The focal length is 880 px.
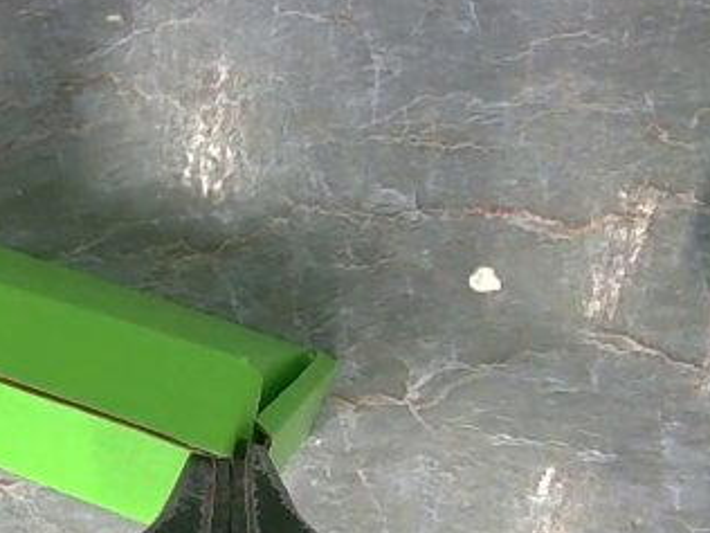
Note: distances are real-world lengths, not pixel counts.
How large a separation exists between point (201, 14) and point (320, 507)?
13.0 cm

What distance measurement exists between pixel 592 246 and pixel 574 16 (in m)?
0.051

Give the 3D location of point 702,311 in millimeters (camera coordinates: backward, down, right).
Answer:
(-213, 11, 79)

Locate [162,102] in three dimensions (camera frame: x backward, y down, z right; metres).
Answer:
(-0.223, -0.041, -0.049)

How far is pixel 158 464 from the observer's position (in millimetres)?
150

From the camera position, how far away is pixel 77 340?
0.494 ft

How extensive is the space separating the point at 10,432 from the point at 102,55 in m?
0.109

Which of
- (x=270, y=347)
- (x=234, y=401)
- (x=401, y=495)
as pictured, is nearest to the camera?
(x=234, y=401)

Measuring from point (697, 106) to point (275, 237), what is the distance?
100 mm

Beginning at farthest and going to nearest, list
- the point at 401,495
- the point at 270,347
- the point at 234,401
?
the point at 401,495
the point at 270,347
the point at 234,401

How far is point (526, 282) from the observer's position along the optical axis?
0.217m

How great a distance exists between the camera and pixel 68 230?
0.232 m

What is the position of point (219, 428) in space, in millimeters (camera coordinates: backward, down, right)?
(-141, 26, -22)

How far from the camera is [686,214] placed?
0.689ft

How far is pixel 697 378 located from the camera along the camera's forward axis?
21.5 centimetres

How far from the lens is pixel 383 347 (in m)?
0.224

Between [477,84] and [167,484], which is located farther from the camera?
[477,84]

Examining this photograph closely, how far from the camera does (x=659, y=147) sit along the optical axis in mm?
209

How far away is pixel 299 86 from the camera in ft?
0.713

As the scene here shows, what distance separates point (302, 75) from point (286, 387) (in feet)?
0.257

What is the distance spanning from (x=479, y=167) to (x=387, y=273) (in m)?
0.033

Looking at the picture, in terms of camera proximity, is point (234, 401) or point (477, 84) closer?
point (234, 401)
